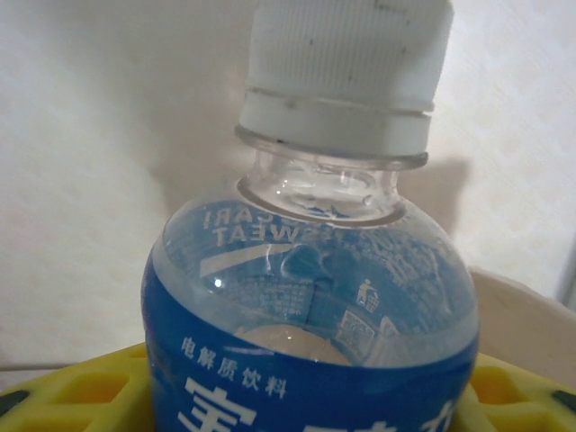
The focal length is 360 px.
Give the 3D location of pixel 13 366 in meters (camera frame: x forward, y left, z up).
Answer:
(0.625, 0.487, -0.263)

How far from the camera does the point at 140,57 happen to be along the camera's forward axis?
1.134 ft

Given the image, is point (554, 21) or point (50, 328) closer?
point (554, 21)

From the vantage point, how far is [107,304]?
53.8cm

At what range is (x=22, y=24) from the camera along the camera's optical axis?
334 millimetres

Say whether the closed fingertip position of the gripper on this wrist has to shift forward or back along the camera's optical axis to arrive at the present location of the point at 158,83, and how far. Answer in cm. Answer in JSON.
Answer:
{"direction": "forward", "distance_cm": 26.6}

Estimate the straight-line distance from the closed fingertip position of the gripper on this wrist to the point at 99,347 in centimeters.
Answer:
62.3

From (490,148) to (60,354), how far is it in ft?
2.385

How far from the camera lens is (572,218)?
1.431 feet

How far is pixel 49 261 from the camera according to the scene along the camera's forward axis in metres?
0.494

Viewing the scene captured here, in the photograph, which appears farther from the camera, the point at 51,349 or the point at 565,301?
the point at 51,349

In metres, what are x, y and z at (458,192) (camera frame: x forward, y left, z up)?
(0.421, -0.204, 0.032)

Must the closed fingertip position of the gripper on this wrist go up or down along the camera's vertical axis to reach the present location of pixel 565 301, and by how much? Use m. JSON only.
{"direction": "down", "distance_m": 0.080}

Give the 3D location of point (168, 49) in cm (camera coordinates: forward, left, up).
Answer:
(34.2, 11.6, 16.4)

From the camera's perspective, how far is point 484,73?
0.350 m

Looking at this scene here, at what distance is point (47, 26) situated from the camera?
33.3cm

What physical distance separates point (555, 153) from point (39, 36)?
1.813ft

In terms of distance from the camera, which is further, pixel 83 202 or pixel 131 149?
pixel 83 202

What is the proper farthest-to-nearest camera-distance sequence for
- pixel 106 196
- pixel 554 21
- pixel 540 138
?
pixel 106 196 → pixel 540 138 → pixel 554 21

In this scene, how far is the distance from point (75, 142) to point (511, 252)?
21.88 inches

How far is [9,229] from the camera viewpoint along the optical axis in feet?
1.530

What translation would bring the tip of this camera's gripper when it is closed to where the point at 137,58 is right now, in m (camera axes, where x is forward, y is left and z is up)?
(0.253, 0.149, 0.195)

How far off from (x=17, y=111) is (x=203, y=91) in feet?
0.680

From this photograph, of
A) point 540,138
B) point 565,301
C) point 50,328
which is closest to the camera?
point 540,138

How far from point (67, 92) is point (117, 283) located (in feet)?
0.884

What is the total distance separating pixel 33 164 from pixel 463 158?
49.7 cm

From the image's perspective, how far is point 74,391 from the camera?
0.069m
